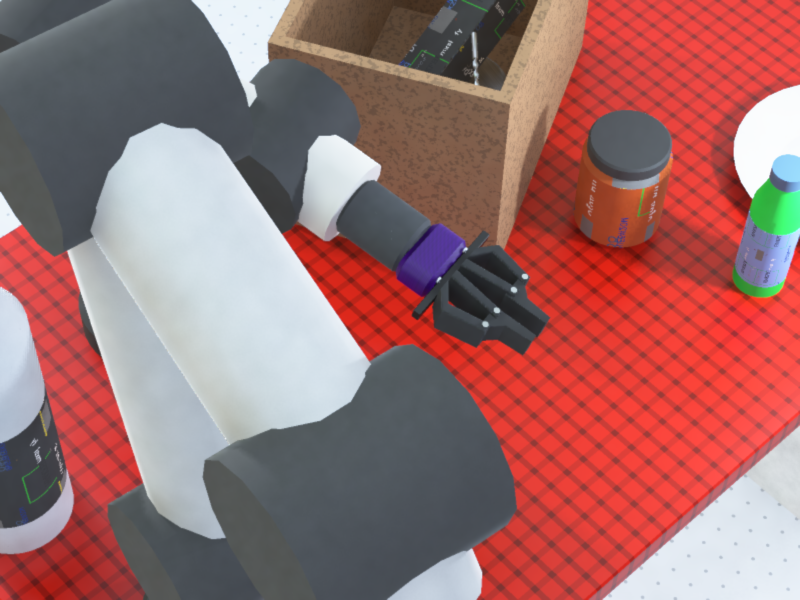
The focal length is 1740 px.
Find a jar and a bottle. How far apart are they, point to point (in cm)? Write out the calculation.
Jar: at (623, 178), depth: about 146.0 cm
Bottle: at (770, 231), depth: about 143.5 cm
Offset across the image: about 12.7 cm
Depth offset = 146.0 - 143.5 = 2.5 cm
Distance = sqrt(offset across the image^2 + depth offset^2) = sqrt(12.7^2 + 2.5^2) = 12.9 cm
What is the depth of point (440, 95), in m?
1.355
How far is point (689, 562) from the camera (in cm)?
237.2
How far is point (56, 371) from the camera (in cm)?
144.7
